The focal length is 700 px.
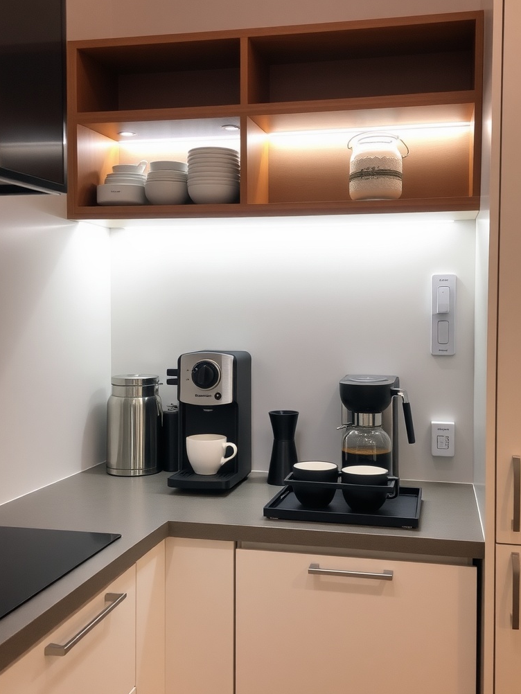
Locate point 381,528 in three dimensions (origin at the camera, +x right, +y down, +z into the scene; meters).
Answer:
(0.27, 0.41, 1.59)

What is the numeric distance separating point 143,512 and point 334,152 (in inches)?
46.8

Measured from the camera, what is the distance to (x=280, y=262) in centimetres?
219

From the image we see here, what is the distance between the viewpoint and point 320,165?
2143 mm

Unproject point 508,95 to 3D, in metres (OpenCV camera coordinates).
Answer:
(0.51, -0.51, 1.43)

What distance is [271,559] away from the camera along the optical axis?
1599mm

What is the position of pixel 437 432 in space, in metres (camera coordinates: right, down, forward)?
(0.53, 0.25, 2.08)

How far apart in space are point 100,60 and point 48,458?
119cm

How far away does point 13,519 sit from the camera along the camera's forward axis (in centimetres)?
164

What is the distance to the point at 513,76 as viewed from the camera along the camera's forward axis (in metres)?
1.43

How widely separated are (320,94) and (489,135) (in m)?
0.75

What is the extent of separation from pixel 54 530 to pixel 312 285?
1061mm

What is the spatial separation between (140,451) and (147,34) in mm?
1313

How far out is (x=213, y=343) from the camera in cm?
226

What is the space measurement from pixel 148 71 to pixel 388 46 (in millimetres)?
755

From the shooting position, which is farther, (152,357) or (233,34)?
(152,357)

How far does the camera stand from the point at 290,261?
218 cm

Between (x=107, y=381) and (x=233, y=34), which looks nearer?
(x=233, y=34)

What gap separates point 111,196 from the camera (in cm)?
203

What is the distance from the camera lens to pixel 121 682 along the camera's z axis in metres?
1.42
